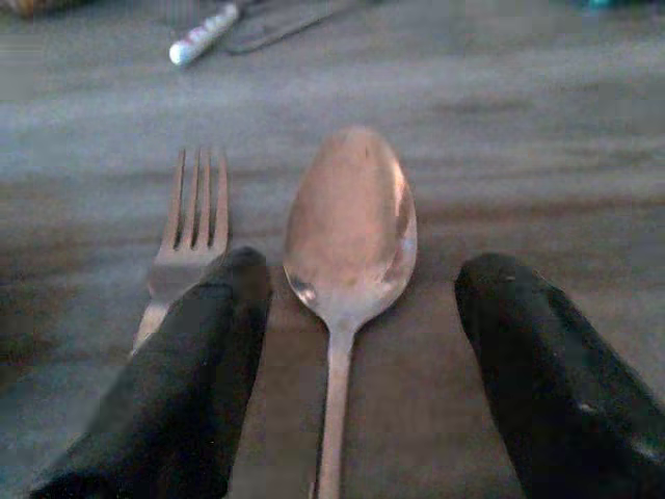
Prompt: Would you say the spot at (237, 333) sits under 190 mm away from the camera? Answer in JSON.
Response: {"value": true}

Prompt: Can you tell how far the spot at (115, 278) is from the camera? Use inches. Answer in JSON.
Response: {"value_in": 5.1}

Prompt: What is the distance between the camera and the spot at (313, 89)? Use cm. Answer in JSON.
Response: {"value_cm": 21.2}

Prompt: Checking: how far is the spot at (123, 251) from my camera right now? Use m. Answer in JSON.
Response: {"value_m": 0.137}

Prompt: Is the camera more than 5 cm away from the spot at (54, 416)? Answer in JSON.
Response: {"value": true}

